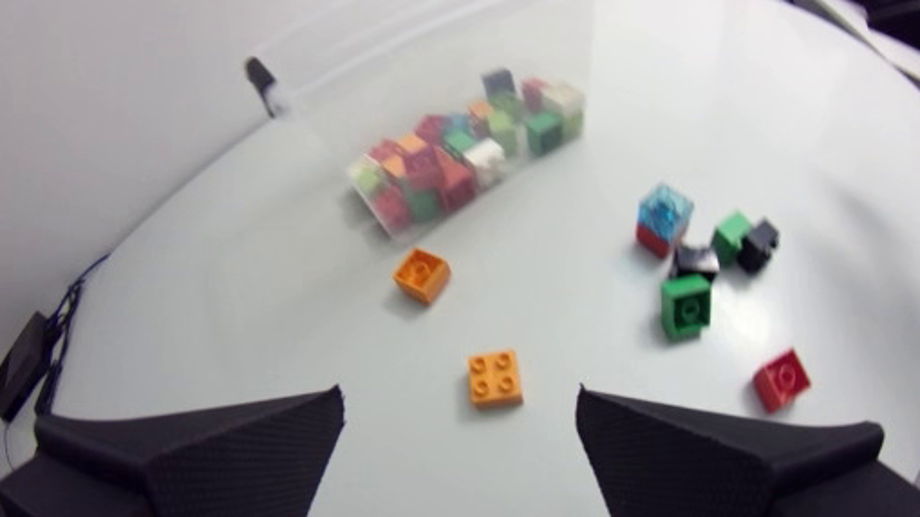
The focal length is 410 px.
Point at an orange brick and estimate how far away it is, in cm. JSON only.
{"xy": [494, 380], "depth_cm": 25.5}
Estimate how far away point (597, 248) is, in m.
0.311
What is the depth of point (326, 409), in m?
0.106
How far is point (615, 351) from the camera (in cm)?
26.4
